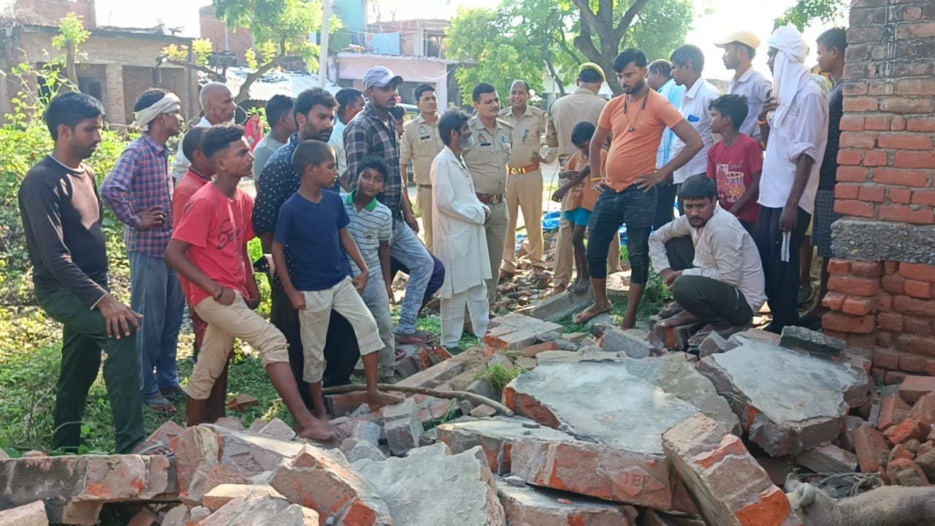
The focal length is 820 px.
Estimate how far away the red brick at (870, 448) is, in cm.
389.5
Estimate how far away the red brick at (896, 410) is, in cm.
415.6
